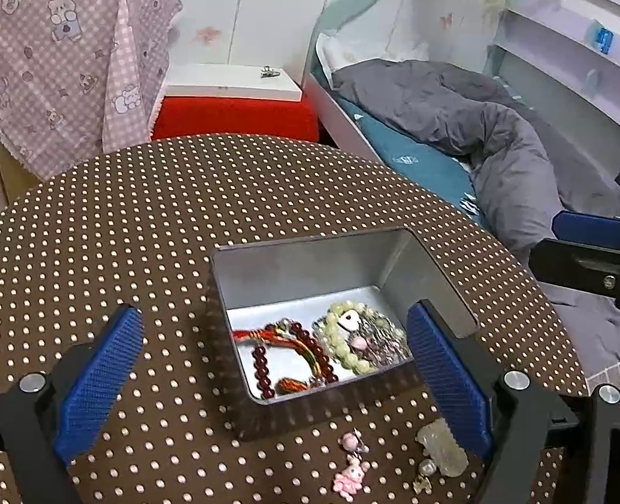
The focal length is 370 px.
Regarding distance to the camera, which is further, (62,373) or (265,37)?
(265,37)

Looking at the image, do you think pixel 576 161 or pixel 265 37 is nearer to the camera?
pixel 576 161

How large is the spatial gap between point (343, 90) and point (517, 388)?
4.807 feet

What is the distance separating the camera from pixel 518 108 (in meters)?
1.34

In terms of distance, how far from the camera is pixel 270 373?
0.746 feet

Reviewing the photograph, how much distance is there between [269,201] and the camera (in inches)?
13.85

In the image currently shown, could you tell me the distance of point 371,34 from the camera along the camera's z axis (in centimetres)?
156.9

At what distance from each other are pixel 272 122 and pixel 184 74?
425 millimetres

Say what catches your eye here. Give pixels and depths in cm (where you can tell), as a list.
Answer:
- bed (483, 136): 108.8 cm
- pale green bead bracelet (351, 340)
- cloth-draped cabinet (63, 59): 66.8 cm
- silver tin (309, 241): 22.7 cm
- red cord bracelet (291, 346)
- round dotted table (93, 256): 25.1 cm

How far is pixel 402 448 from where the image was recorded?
0.21 m

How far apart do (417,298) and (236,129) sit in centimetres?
130.6

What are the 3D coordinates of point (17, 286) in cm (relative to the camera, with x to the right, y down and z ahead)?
(-21.2, 3.3, 20.9)

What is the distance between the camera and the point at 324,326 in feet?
0.85

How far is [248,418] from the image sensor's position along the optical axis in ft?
0.54

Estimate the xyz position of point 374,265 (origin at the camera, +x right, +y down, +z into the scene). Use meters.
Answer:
(0.049, 0.010, 0.277)

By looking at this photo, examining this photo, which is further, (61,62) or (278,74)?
(278,74)

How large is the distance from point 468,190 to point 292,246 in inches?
39.92

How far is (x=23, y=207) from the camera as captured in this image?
0.26 m
